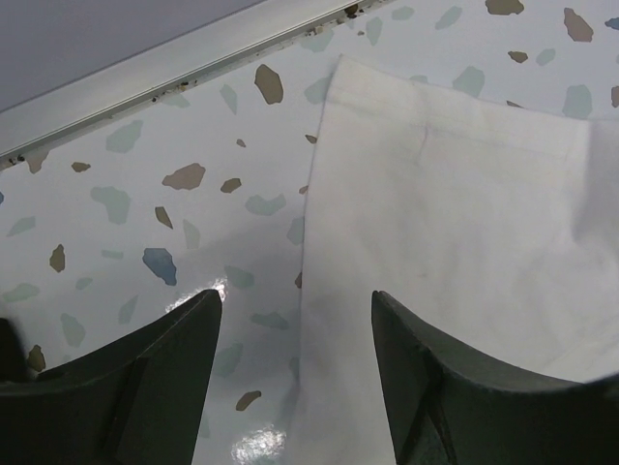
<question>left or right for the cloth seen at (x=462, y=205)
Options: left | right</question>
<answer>right</answer>
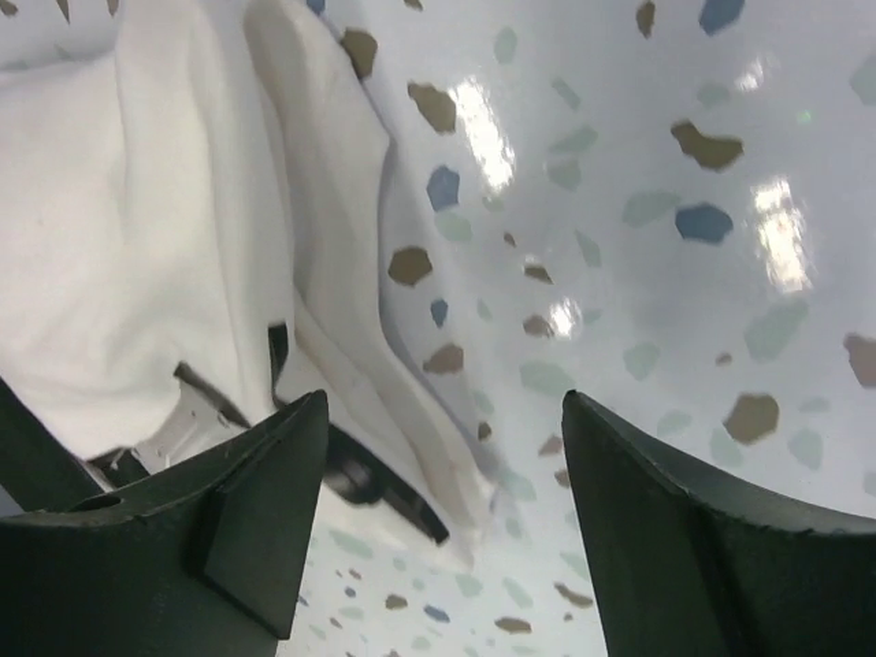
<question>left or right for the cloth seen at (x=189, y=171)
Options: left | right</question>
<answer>left</answer>
